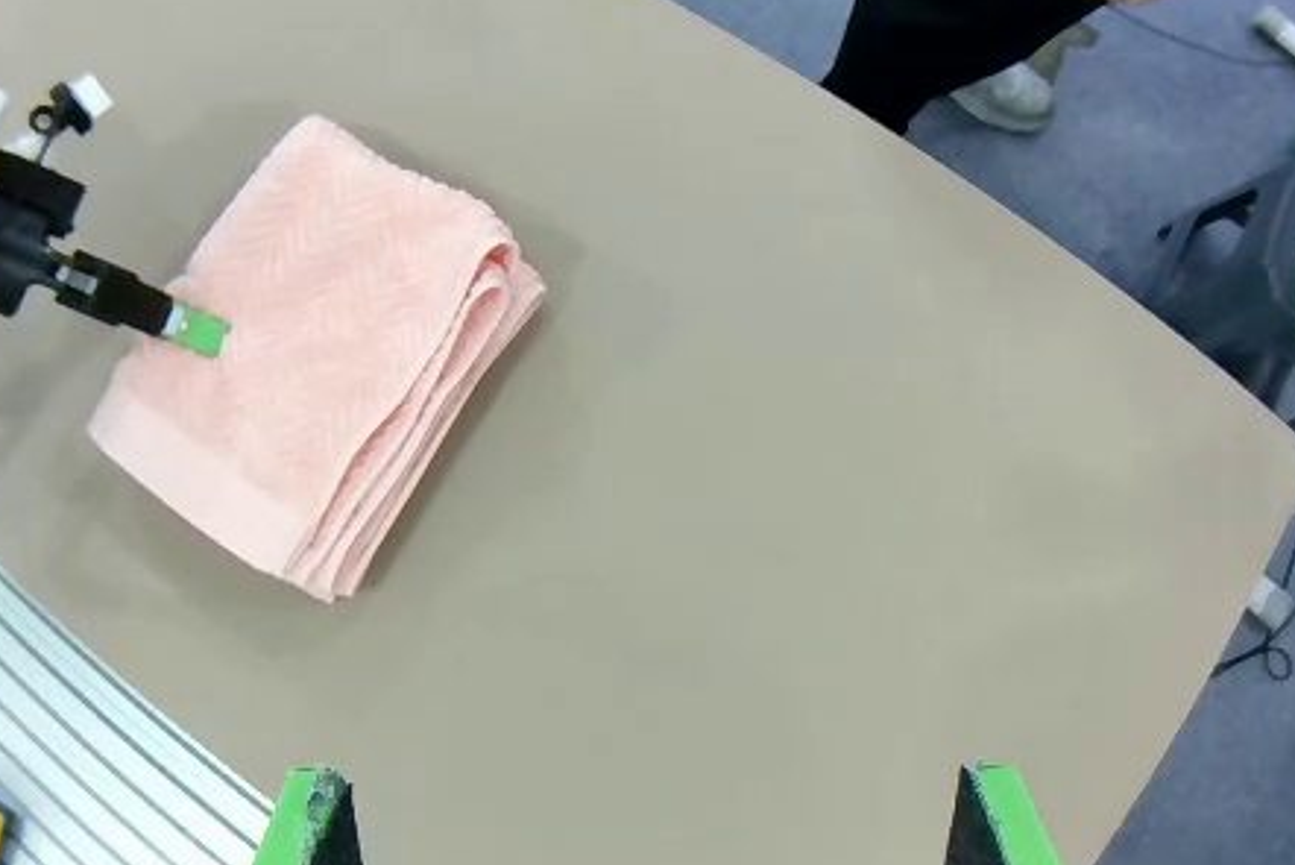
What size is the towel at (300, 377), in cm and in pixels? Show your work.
Real size ≈ 25.3 cm
Endpoints: (202, 533), (427, 180)
Size in the image = sqrt((427 - 202)^2 + (533 - 180)^2) = 419 px
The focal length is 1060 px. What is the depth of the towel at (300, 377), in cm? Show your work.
Distance from the camera = focal length * real size / size in the image = 1060 * 25.3 / 419 = 64.0 cm
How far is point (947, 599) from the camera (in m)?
0.647
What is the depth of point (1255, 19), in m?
1.603
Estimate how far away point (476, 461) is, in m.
0.666
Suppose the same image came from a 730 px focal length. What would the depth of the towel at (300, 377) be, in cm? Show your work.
Distance from the camera = focal length * real size / size in the image = 730 * 25.3 / 419 = 44.1 cm
